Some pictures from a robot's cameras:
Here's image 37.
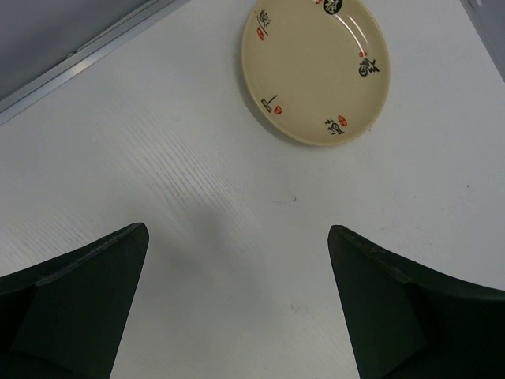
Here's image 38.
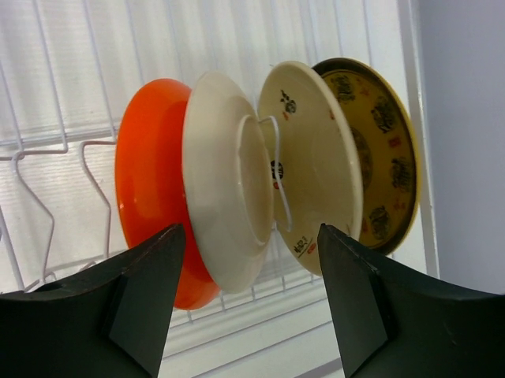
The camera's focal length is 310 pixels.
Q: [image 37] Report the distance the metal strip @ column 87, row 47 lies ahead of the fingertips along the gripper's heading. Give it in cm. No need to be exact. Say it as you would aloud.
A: Seventeen centimetres
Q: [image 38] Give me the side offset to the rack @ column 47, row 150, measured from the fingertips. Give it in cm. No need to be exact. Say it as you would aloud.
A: Sixteen centimetres to the left
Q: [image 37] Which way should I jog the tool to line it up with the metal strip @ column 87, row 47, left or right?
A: Left
